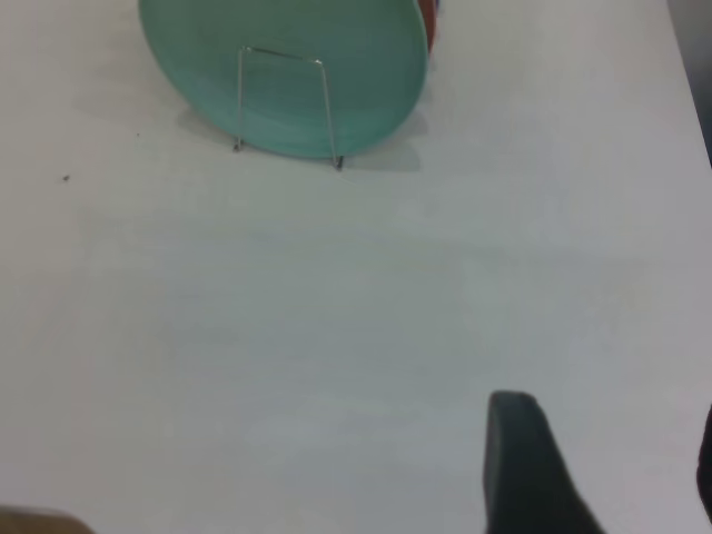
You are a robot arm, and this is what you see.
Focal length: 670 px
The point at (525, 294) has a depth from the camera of 49.2 cm.
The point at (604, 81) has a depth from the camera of 61.0 cm.
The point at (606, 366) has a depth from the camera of 46.6 cm.
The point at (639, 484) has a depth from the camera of 42.5 cm.
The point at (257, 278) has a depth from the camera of 48.8 cm.
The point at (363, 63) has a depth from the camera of 50.7 cm.
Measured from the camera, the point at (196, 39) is 51.6 cm away.
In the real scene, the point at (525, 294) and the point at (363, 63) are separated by 20.8 cm, point to point.
